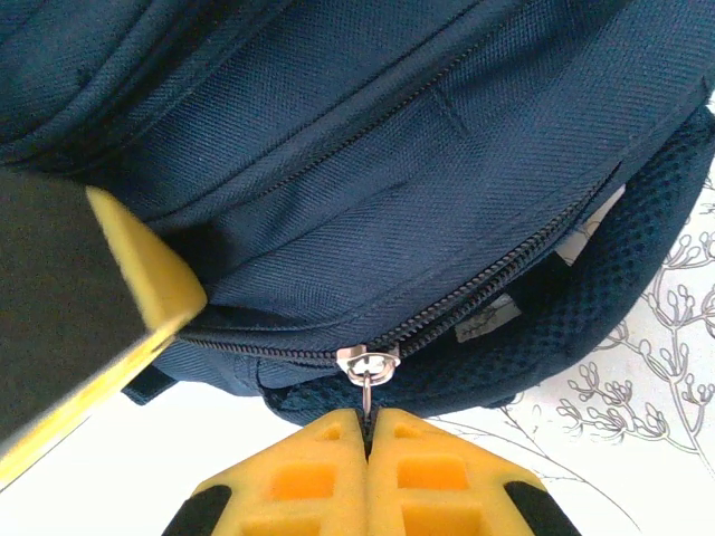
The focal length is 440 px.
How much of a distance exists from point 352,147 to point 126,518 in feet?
0.586

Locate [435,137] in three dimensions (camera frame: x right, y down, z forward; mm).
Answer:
(15, -26, 87)

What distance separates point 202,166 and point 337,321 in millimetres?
43

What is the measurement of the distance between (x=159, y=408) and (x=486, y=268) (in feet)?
0.489

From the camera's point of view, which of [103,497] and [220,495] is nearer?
[220,495]

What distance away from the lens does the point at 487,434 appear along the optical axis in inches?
6.46

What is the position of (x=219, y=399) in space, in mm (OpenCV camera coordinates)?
(-57, 53, 176)

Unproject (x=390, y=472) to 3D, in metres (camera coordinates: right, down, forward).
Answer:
(0.005, 0.031, 0.066)

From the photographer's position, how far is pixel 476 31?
77mm

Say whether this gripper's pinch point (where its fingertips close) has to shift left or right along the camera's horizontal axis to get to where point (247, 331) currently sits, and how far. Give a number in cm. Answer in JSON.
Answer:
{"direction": "left", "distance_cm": 2.8}

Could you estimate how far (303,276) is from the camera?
0.314 feet

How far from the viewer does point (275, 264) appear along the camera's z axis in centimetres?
9.6

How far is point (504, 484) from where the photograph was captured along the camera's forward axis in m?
0.062

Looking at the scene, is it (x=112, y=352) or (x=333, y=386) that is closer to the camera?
(x=112, y=352)

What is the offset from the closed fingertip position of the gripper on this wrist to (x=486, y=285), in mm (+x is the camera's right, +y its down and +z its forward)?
(28, -32, 6)

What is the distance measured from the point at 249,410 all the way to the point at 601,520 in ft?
0.451

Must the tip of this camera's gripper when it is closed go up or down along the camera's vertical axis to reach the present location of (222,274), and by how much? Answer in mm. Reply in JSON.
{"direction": "up", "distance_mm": 34}

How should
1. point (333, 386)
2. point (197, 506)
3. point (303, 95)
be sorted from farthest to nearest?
point (333, 386)
point (303, 95)
point (197, 506)

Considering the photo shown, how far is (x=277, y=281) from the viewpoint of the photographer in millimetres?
98

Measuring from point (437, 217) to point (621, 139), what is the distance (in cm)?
4.1

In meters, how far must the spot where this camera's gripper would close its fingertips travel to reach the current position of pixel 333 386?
0.040

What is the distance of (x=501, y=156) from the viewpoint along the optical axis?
85 mm

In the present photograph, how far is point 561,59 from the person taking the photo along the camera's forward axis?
0.270 feet

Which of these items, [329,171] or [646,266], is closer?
[329,171]

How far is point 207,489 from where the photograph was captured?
63 millimetres

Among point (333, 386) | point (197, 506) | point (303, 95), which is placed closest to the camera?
point (197, 506)
